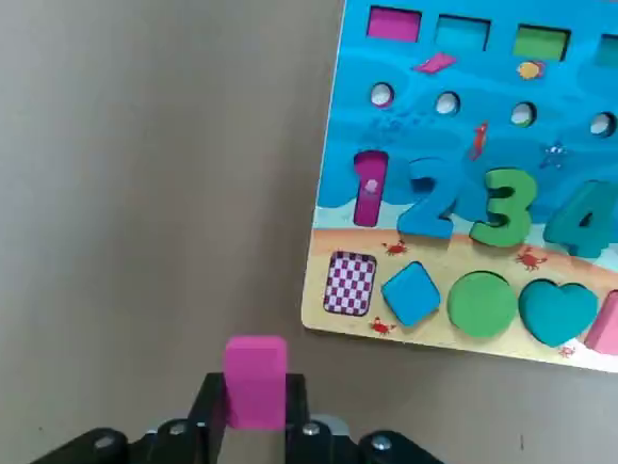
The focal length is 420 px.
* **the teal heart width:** 38 mm.
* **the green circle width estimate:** 35 mm.
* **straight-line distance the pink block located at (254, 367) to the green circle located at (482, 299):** 136 mm.
